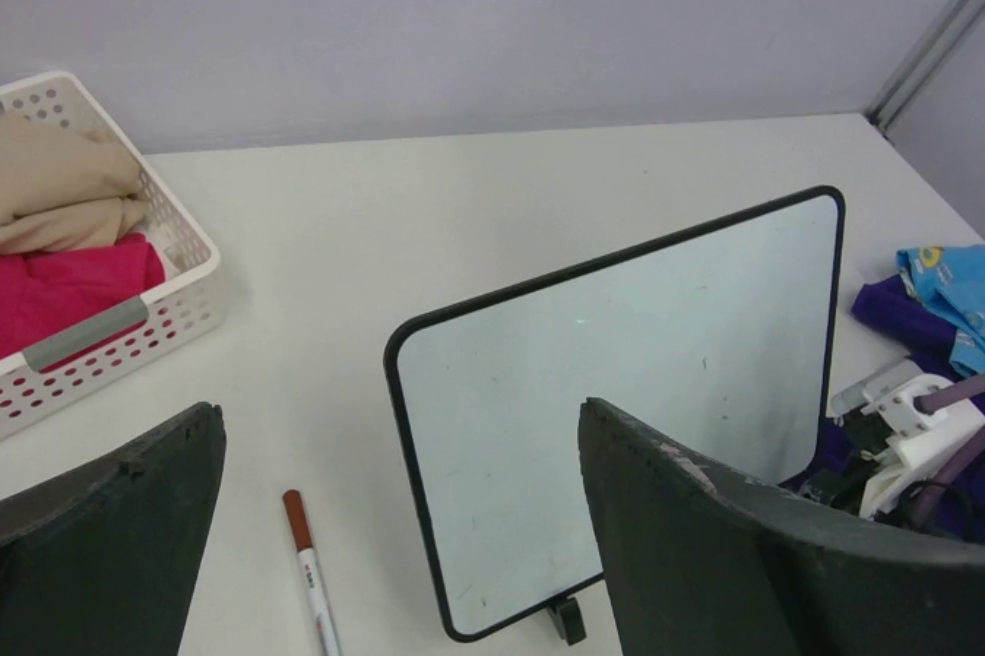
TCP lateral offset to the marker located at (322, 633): left 0.050 metres
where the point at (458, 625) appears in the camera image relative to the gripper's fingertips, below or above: below
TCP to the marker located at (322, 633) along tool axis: 0.024 metres
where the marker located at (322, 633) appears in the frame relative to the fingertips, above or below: below
